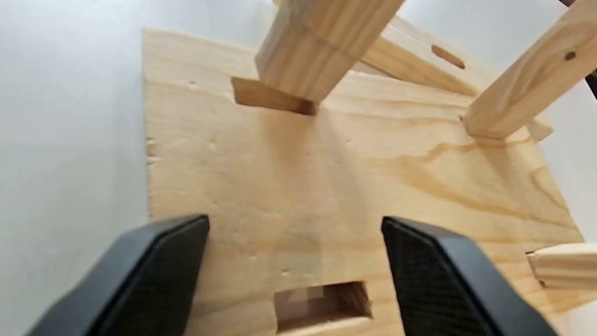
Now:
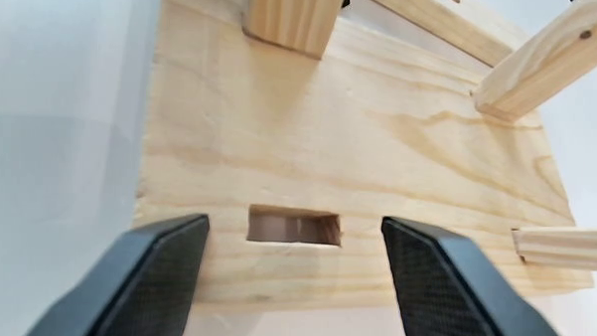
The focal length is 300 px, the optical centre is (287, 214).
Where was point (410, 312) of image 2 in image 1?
on the gripper
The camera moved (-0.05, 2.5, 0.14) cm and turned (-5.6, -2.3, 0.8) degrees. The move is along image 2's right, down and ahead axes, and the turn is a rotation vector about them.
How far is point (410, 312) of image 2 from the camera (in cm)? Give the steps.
Same point in image 1: it moves with the camera, so can't triangulate
Estimated depth ≈ 8.2 cm
